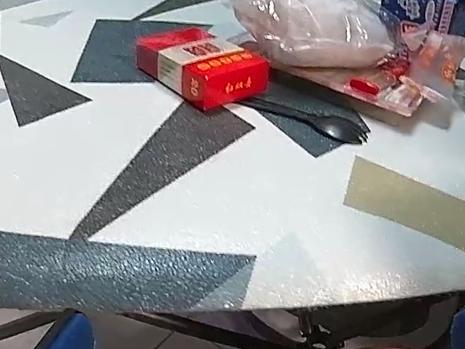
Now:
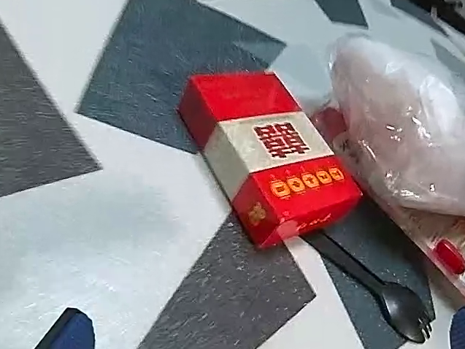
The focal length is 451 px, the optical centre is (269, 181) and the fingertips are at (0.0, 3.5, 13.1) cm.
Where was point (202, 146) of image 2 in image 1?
[156, 75]
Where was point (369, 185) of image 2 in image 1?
[276, 60]
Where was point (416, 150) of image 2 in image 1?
[289, 15]
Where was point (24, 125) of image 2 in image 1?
[37, 93]
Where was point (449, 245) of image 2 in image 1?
[359, 80]
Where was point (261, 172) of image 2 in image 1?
[189, 63]
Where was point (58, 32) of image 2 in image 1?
[48, 54]
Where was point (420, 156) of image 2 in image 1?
[293, 18]
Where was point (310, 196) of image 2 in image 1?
[226, 66]
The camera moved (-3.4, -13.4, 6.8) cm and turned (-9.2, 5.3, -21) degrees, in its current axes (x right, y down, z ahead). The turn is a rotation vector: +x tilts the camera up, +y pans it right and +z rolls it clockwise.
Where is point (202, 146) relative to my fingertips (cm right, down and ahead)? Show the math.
Same point in image 1: (156, 75)
Lens distortion: small
With the camera's turn undone = (156, 75) rotated by (9.2, -5.3, 21) degrees = (167, -53)
Shift in y = -53 - 146 = -199 px
Pixels from centre = -53 - 181 = -234 px
Depth = (focal length * move down - pixels from centre * move ahead) / shift = (451 * (-13.4) - (-234) * 6.8) / (-199) = (-6043.4 - (-1591.2)) / (-199) = -4452.2 / (-199) = 22.4 cm
Right of the camera = (x - centre x) * depth / focal length = (202 - 269) * 22.4 / 451 = -3.3 cm
Down from the camera = (y - centre y) * depth / focal length = (146 - 181) * 22.4 / 451 = -1.7 cm
From the fingertips = (right, down, depth) - fingertips = (-3.3, -1.7, 22.4) - (0.0, 3.5, 13.1) = (-3.3, -5.2, 9.3) cm
Between the fingers? no
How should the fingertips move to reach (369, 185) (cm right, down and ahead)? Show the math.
Same point in image 1: (276, 60)
Lens distortion: small
With the camera's turn undone = (276, 60) rotated by (9.2, -5.3, 21) degrees = (293, -16)
Shift in y = -16 - 185 = -201 px
Pixels from centre = -16 - 181 = -197 px
Depth = (focal length * move down - pixels from centre * move ahead) / shift = (451 * (-13.4) - (-197) * 6.8) / (-201) = (-6043.4 - (-1339.6)) / (-201) = -4703.8 / (-201) = 23.4 cm
Right of the camera = (x - centre x) * depth / focal length = (369 - 269) * 23.4 / 451 = 5.2 cm
Down from the camera = (y - centre y) * depth / focal length = (185 - 181) * 23.4 / 451 = 0.2 cm
From the fingertips = (right, down, depth) - fingertips = (5.2, 0.2, 23.4) - (0.0, 3.5, 13.1) = (5.2, -3.3, 10.3) cm
Between the fingers? no
